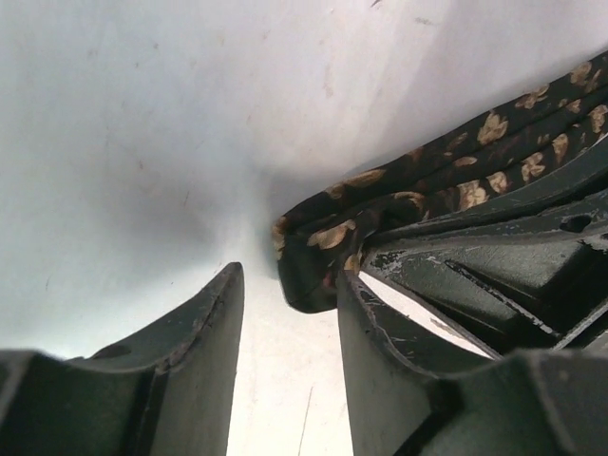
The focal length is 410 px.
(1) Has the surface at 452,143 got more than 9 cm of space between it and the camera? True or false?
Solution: True
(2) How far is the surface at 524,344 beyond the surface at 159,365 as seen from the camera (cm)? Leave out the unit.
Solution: 10.2
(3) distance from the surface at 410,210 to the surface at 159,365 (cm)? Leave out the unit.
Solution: 15.0
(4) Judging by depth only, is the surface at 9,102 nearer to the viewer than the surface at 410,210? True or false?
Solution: True
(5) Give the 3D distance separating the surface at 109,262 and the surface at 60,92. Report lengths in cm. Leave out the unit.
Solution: 5.3
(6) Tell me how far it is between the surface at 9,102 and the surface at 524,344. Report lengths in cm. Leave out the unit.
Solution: 19.3
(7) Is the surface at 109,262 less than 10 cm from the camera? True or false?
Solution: False
